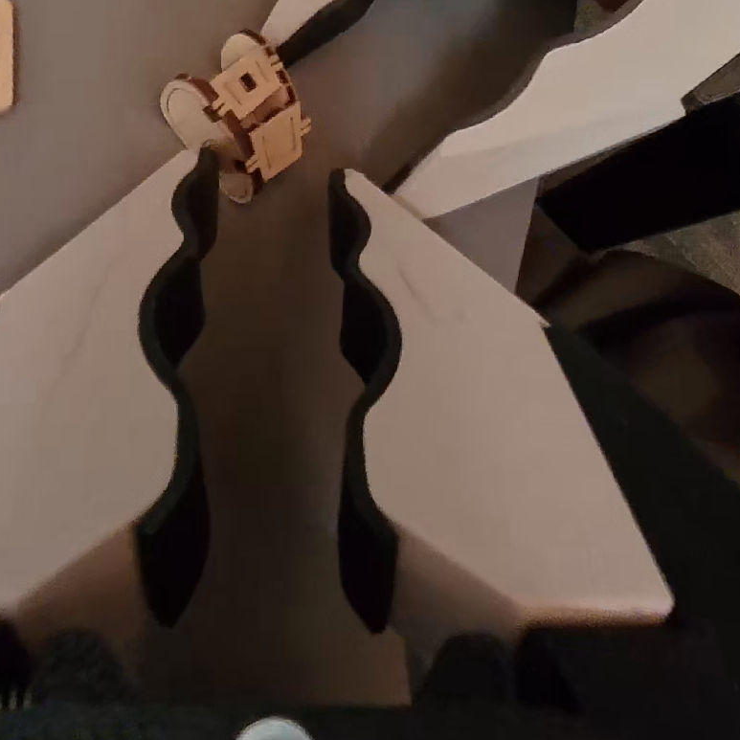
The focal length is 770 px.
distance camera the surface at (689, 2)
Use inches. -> approx. 5 in
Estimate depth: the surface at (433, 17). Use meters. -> approx. 0.20 m
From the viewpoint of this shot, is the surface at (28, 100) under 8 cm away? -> no
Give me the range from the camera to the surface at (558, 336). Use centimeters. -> approx. 10 cm
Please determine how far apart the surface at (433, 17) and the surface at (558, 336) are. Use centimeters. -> approx. 14 cm
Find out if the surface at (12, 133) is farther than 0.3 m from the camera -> no
